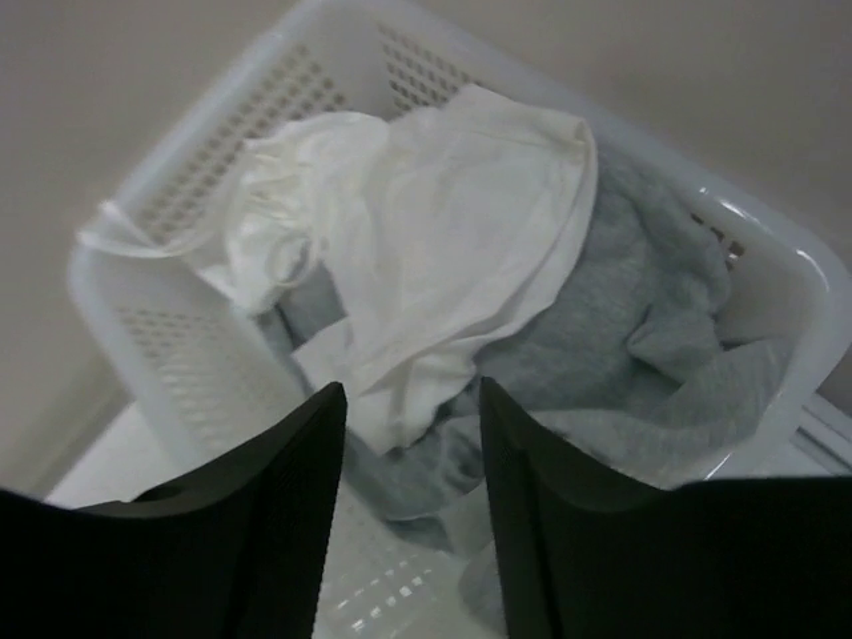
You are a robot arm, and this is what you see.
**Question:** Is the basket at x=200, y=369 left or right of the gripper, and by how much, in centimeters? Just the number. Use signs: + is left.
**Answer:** 14.2

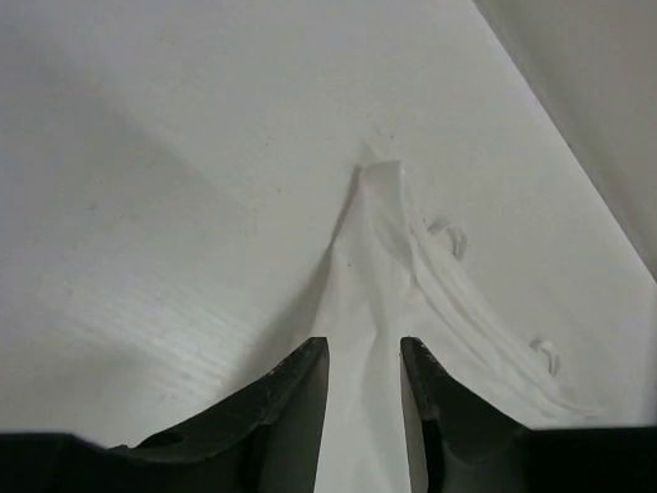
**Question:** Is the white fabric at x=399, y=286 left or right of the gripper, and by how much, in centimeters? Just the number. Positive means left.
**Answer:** -1.9

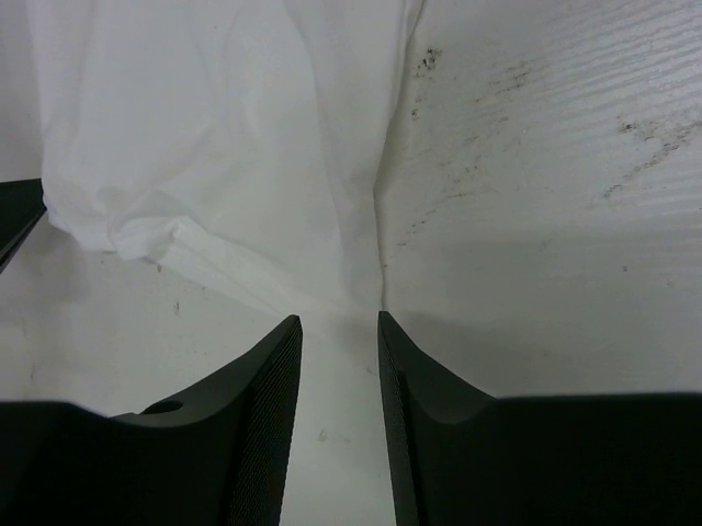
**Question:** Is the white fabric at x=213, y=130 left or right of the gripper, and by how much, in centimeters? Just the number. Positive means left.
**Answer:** 6.5

